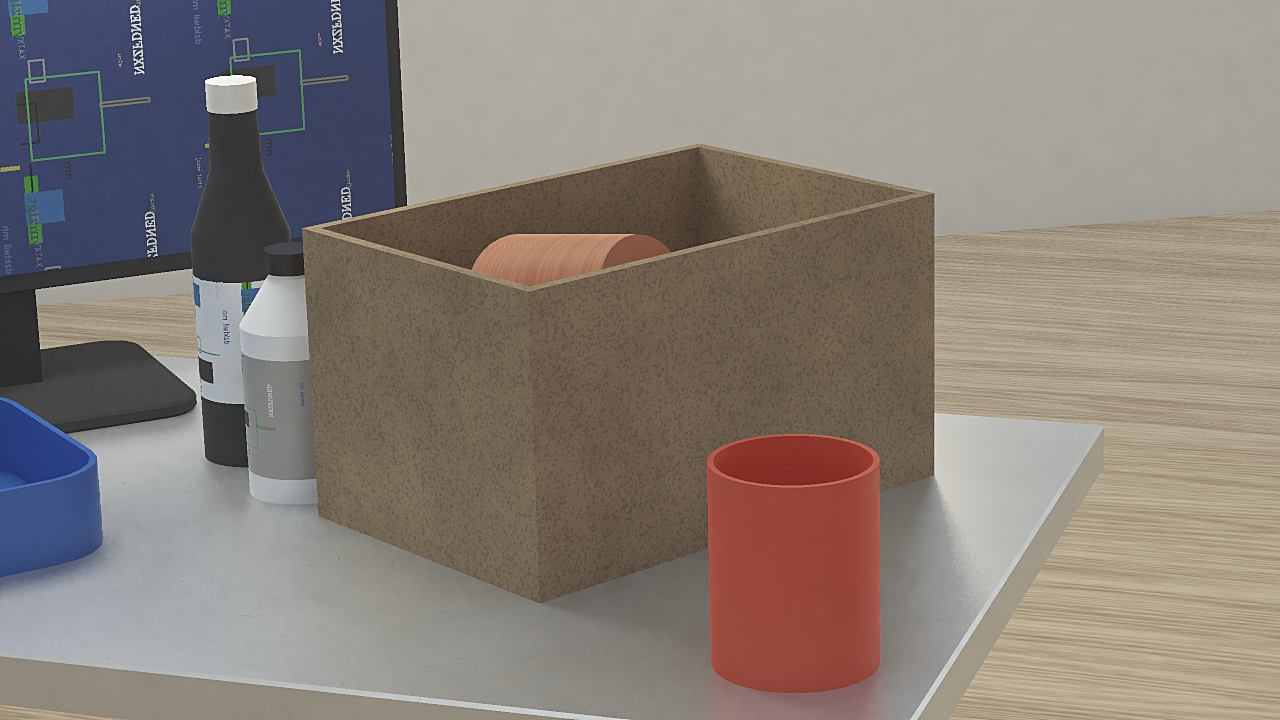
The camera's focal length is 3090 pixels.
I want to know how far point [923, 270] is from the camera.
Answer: The camera is 1.8 meters from point [923, 270].
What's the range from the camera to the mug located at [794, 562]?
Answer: Roughly 1.5 meters from the viewpoint.
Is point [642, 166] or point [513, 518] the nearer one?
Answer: I'd say point [513, 518].
